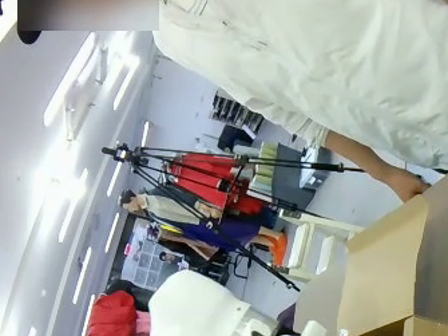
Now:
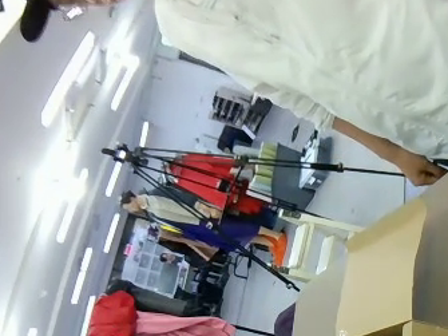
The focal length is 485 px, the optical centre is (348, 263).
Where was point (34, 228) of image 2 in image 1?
[33, 227]
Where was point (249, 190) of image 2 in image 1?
[249, 190]
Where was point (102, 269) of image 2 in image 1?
[101, 269]
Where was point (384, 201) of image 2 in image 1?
[385, 201]
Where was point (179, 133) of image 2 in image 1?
[180, 132]
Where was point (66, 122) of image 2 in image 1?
[66, 121]
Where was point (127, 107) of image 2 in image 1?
[128, 107]
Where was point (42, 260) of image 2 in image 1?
[41, 259]
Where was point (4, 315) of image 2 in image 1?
[3, 314]
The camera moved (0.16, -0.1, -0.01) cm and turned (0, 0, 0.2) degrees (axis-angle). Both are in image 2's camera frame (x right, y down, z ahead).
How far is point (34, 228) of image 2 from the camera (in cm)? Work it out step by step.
In image 1: (33, 227)
Lens distortion: too large to triangulate
Estimated depth ≈ 403.8 cm
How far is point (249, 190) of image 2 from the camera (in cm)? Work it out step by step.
In image 1: (249, 190)
Lens distortion: small
Without the rotation = (249, 190) rotated by (0, 0, -0.2) degrees = (249, 190)
Disparity in x = 249 − 249 = 0 px, too small to triangulate
Estimated depth ≈ 455.0 cm
